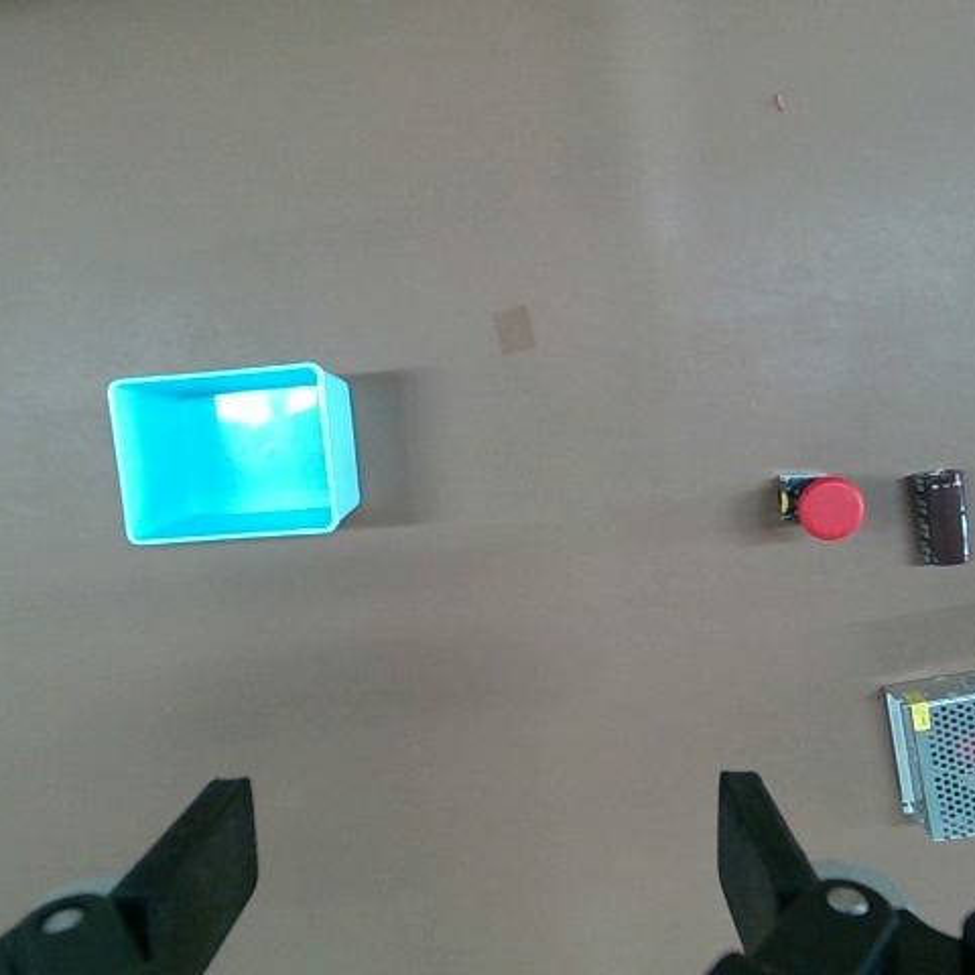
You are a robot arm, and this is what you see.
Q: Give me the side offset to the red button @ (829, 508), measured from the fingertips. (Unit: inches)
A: right 7.2in
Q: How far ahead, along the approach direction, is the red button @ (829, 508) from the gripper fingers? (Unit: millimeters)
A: ~311mm
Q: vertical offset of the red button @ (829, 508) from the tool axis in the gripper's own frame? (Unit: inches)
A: up 1.1in
